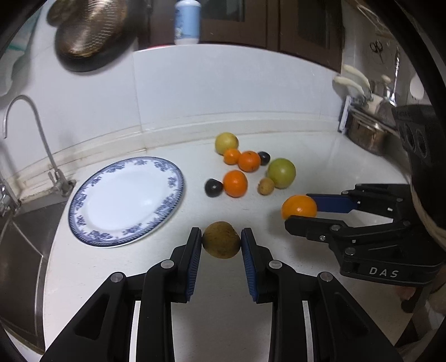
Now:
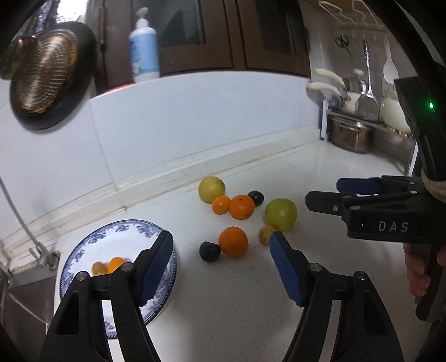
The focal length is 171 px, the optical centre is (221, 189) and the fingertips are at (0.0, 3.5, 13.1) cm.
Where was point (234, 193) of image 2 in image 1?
[245, 149]
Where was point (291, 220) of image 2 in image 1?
[289, 179]
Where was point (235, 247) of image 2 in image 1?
[235, 187]
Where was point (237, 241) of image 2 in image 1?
[238, 183]
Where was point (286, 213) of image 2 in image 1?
[286, 172]
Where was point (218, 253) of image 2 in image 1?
[220, 190]
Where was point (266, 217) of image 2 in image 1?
[268, 171]
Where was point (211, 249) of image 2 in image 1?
[215, 186]
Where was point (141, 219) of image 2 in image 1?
[159, 157]
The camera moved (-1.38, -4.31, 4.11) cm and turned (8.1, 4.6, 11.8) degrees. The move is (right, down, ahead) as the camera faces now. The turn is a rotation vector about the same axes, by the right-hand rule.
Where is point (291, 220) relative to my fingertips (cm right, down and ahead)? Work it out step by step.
Same point in image 1: (289, 179)
Lens distortion: too large to triangulate
Depth ≈ 22.1 cm
Right of the camera ≈ 9.8 cm
Down from the camera ≈ 4.3 cm
Offset = (right, down, depth) − fingertips = (9.8, 4.3, 22.1) − (0.0, 3.5, 13.1) = (9.8, 0.8, 9.0) cm
If I closed now, would that point be between the fingertips? no
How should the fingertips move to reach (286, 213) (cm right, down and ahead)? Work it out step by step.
Same point in image 1: (286, 172)
Lens distortion: too large to triangulate
Depth ≈ 21.9 cm
Right of the camera ≈ 8.9 cm
Down from the camera ≈ 3.4 cm
Offset = (right, down, depth) − fingertips = (8.9, 3.4, 21.9) − (0.0, 3.5, 13.1) = (8.9, -0.1, 8.8) cm
If I closed now, would that point be between the fingertips? no
